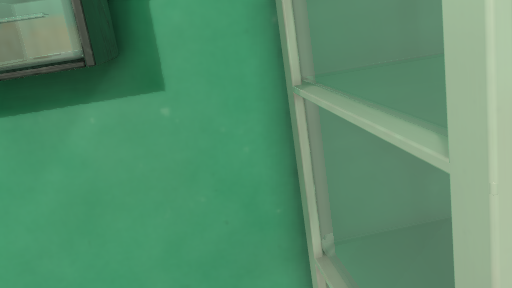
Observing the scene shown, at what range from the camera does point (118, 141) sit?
1.840 ft

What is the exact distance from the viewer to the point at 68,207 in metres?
0.569

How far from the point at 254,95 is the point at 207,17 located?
0.347 ft

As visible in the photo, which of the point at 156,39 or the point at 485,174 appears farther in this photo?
the point at 156,39

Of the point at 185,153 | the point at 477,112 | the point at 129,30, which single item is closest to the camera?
the point at 477,112

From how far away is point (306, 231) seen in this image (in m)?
0.612

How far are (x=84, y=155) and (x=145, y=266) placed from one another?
0.160 meters

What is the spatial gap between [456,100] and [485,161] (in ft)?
0.100

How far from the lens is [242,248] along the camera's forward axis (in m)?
0.617

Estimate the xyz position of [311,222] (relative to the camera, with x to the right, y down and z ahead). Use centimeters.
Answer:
(6.8, 9.6, 58.1)

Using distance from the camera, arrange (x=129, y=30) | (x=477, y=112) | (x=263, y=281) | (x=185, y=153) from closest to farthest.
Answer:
1. (x=477, y=112)
2. (x=129, y=30)
3. (x=185, y=153)
4. (x=263, y=281)

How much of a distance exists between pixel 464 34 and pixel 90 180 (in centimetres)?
47.3

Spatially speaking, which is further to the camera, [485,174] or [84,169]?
[84,169]

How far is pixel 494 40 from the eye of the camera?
0.183 meters

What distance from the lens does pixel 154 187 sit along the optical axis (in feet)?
1.904

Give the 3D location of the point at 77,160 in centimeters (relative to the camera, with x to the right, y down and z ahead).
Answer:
(-20.9, 1.9, 55.8)

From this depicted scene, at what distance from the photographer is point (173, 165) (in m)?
0.578

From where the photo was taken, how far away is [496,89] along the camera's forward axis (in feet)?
0.616

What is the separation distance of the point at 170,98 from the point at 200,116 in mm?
41

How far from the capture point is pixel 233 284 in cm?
62.7

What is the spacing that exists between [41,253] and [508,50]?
557 millimetres

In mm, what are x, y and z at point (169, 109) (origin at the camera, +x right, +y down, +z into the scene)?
(-102, -41, 562)
